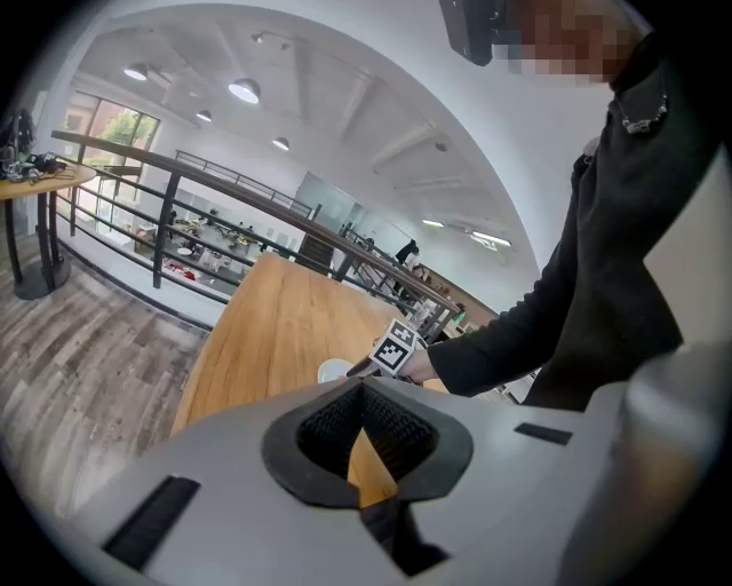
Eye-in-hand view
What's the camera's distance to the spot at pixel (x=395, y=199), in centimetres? About 501.3 centimetres.
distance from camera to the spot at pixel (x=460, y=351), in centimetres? Maybe 30.1 centimetres.
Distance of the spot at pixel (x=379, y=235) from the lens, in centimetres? 563.8 centimetres or so.
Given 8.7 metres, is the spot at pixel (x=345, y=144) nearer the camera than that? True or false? True
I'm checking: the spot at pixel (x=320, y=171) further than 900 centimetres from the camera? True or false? False
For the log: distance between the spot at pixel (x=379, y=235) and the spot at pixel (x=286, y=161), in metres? Roughly 3.598 metres in a straight line.
